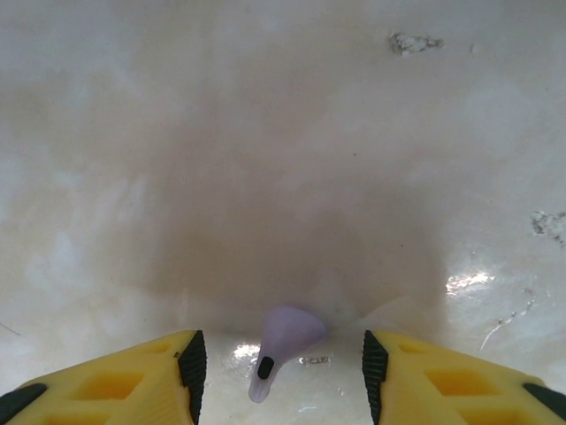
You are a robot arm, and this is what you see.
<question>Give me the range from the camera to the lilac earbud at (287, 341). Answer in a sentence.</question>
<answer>The depth of the lilac earbud at (287, 341) is 9.5 cm.</answer>
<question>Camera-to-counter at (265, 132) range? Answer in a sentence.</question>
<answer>From the lens, the counter at (265, 132) is about 8.8 cm away.</answer>
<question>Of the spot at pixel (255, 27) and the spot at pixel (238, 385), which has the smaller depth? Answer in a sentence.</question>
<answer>Of the spot at pixel (255, 27) and the spot at pixel (238, 385), the one in front from the camera's view is the spot at pixel (255, 27).</answer>
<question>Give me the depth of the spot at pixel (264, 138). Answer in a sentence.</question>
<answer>The camera is separated from the spot at pixel (264, 138) by 8.8 cm.</answer>
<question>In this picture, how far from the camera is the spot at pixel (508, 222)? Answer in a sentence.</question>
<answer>The range from the camera to the spot at pixel (508, 222) is 8.4 cm.</answer>
